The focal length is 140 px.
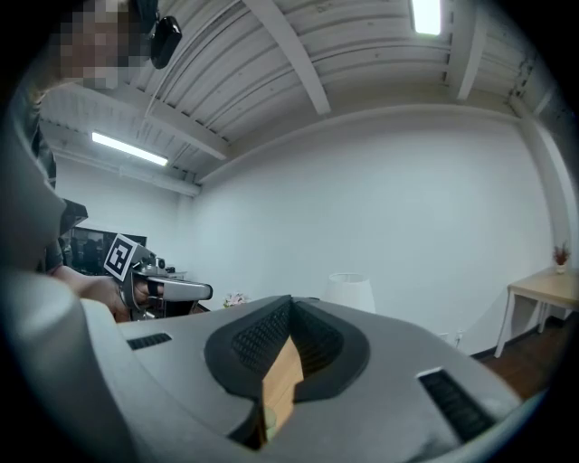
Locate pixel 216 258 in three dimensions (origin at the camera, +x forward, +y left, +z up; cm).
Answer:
(200.9, 117.7, -46.8)

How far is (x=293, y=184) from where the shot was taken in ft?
4.750

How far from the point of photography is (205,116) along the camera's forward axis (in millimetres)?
1384

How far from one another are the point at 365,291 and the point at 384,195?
38.63 inches

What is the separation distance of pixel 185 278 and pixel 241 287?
1.385 m

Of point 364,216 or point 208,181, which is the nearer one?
point 364,216

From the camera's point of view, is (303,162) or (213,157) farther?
(213,157)

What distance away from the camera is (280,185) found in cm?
153.1

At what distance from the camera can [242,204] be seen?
71.53 inches

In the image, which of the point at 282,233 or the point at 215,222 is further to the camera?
the point at 215,222

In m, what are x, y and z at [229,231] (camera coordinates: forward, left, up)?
(1.906, 0.893, -0.043)

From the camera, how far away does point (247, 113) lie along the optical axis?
4.760ft

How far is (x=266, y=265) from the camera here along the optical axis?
1.509 m

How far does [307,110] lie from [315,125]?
280mm

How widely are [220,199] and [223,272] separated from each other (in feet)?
3.926

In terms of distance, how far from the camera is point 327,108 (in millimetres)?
1137

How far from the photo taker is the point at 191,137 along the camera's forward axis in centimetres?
140.0
